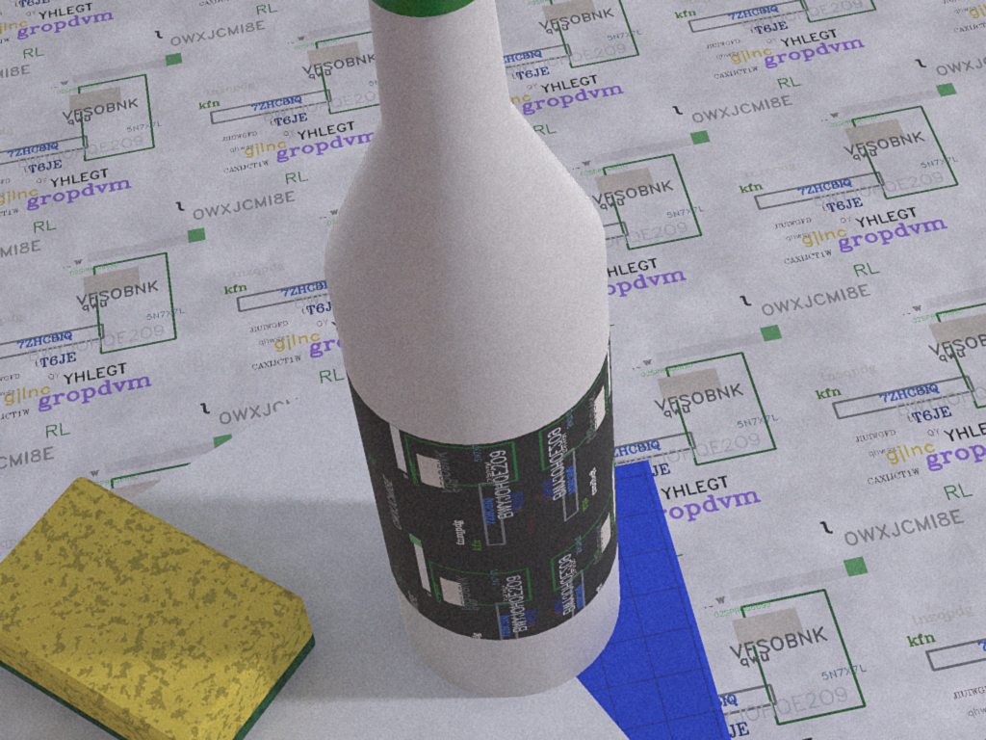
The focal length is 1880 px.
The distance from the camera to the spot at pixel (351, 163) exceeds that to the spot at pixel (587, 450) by 1.14m.
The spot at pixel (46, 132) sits 1.73m from the camera.
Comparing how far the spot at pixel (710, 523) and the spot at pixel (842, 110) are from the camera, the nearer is the spot at pixel (710, 523).
